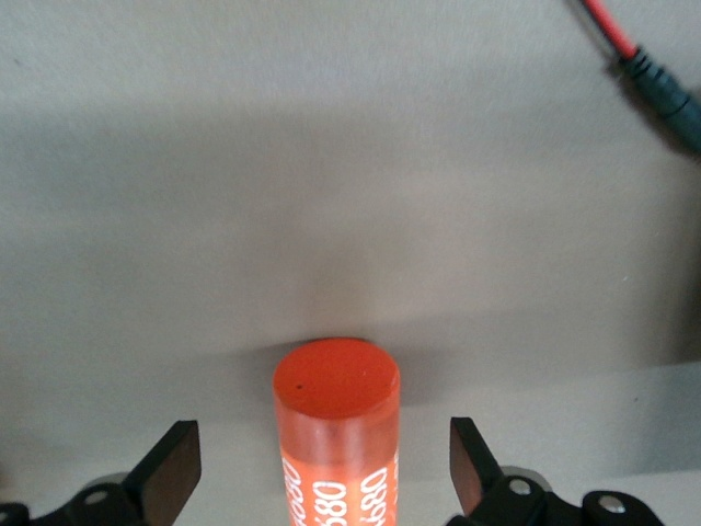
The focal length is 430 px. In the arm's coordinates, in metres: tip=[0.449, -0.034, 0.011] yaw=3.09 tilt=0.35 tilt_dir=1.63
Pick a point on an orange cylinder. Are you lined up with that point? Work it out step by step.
Orange cylinder: at (336, 422)
Going straight down, the gripper lands at: (327, 428)
Gap right in the image ≈ 0.005 m
Gap up in the image ≈ 0.020 m
Image right, in the arm's axes = (cos(yaw), sin(yaw)) = (cos(3.09), sin(3.09)) = (-0.999, 0.052)
Image up, in the arm's axes = (-sin(yaw), cos(yaw)) = (-0.052, -0.999)
Move = gap right · image right + gap up · image up = 0.005 · (-0.999, 0.052) + 0.020 · (-0.052, -0.999) = (-0.006, -0.020) m
Goal = tip + move = (0.449, -0.034) + (-0.006, -0.020) = (0.443, -0.054) m
Length of the move = √((-0.006)² + (-0.020)²) = 0.021 m
Lined up (within 0.02 m)? 0.021 ≥ 0.02, so no
